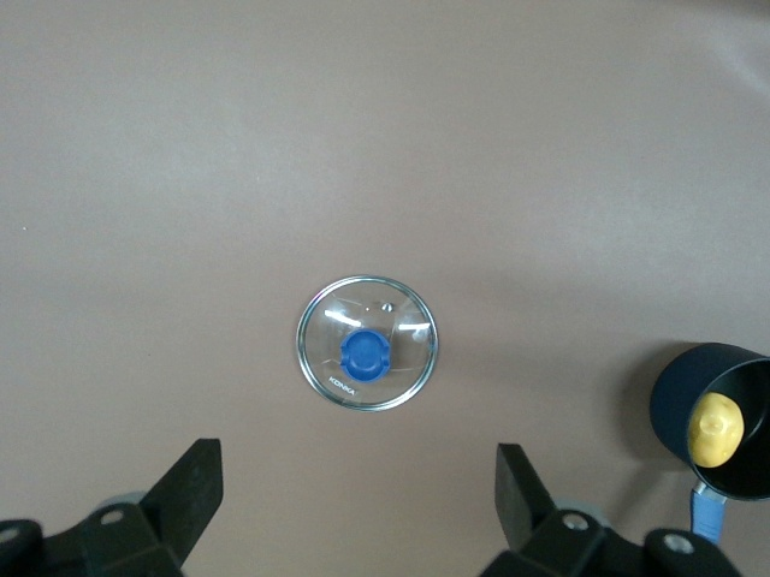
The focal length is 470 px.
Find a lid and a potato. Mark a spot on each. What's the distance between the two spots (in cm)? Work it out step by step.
Lid: at (366, 344), depth: about 51.6 cm
Potato: at (714, 429), depth: about 52.6 cm
Offset across the image: about 40.7 cm
Depth offset = 52.6 - 51.6 = 1.0 cm
Total distance = sqrt(offset across the image^2 + depth offset^2) = sqrt(40.7^2 + 1.0^2) = 40.7 cm
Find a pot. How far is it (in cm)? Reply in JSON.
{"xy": [675, 403], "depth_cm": 54.3}
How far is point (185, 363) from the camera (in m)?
0.581
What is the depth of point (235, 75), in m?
0.531
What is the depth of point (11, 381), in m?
0.581
